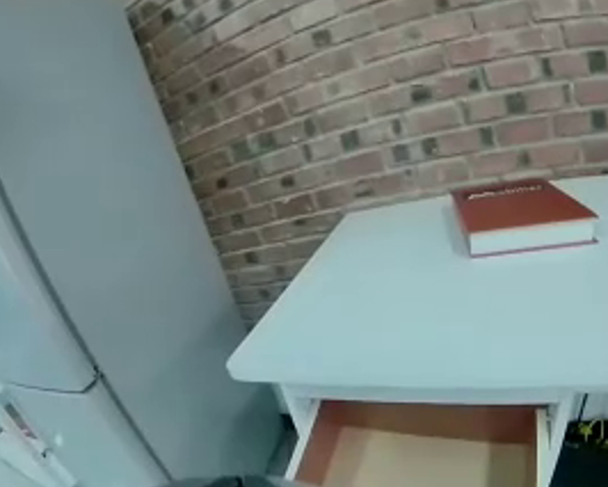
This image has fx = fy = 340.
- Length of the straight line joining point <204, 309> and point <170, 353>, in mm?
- Close to 176 millimeters.
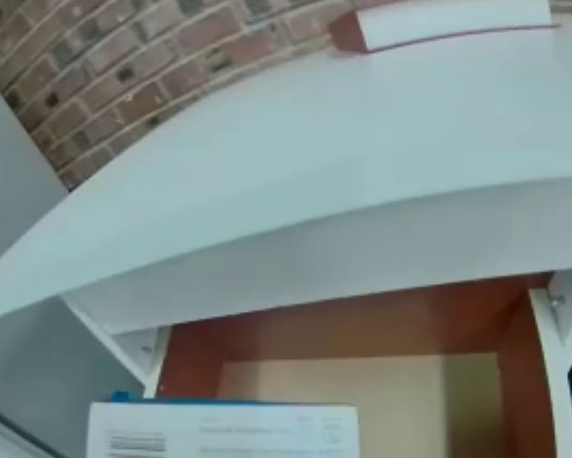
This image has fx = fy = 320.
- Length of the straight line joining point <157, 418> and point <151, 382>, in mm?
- Close to 192 millimeters.
